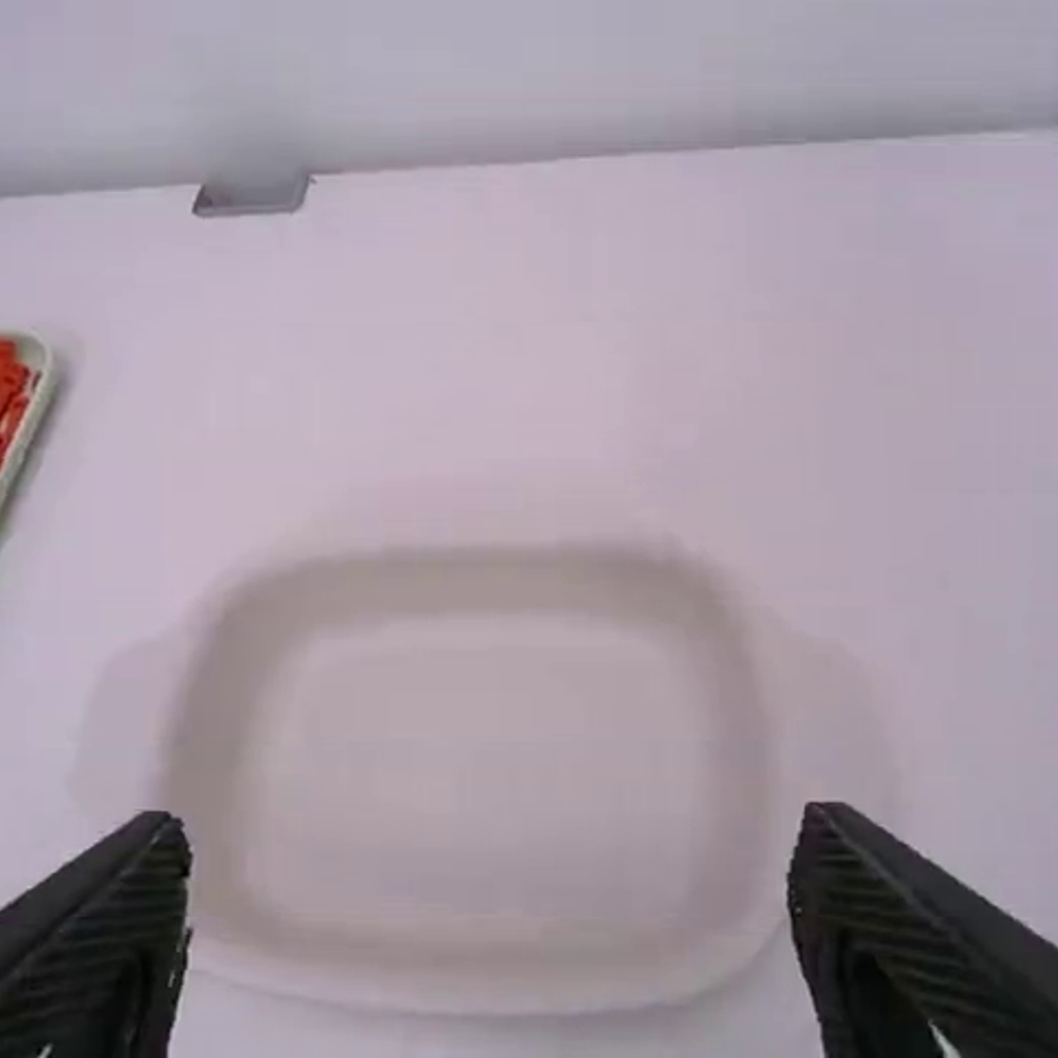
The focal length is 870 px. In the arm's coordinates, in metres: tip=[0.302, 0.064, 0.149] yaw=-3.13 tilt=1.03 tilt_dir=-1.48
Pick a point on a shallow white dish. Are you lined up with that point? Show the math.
Shallow white dish: at (474, 781)
Spot straight below the gripper: (575, 994)
Offset right in the image ≈ -0.032 m
Offset up in the image ≈ 0.067 m
Image right, in the arm's axes = (cos(yaw), sin(yaw)) = (cos(-3.13), sin(-3.13)) = (-1.000, -0.012)
Image up, in the arm's axes = (-sin(yaw), cos(yaw)) = (0.012, -1.000)
Move = offset right × image right + offset up × image up = -0.032 × (-1.000, -0.012) + 0.067 × (0.012, -1.000) = (0.033, -0.067) m
New position = tip + move = (0.302, 0.064) + (0.033, -0.067) = (0.335, -0.003) m
Length of the move = √(0.033² + (-0.067)²) = 0.075 m
Lined up (within 0.02 m)? 0.075 ≥ 0.02, so no
